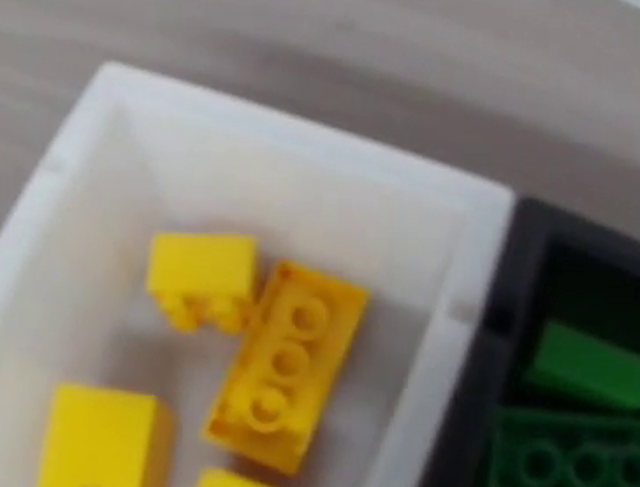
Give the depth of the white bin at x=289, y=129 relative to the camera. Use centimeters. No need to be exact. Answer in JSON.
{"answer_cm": 19}
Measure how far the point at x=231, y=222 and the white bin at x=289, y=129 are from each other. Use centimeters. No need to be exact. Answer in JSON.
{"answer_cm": 6}
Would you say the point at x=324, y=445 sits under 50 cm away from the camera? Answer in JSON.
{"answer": true}
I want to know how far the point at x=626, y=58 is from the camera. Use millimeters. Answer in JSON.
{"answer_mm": 297}
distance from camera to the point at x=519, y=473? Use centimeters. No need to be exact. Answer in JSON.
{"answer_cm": 20}
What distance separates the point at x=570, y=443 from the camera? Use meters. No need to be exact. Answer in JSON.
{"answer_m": 0.21}
